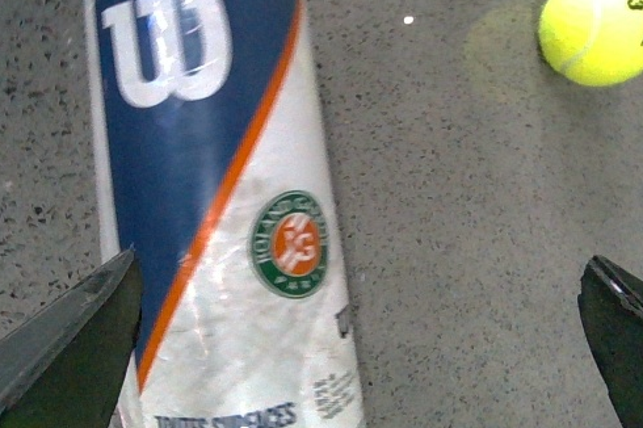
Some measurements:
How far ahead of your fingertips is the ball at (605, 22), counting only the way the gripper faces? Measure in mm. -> 203 mm
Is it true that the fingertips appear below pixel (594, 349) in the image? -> No
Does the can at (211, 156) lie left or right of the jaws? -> Left
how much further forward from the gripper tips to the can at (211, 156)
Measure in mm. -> 42 mm
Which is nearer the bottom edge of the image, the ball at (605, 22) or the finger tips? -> The finger tips
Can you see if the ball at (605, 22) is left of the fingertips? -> No
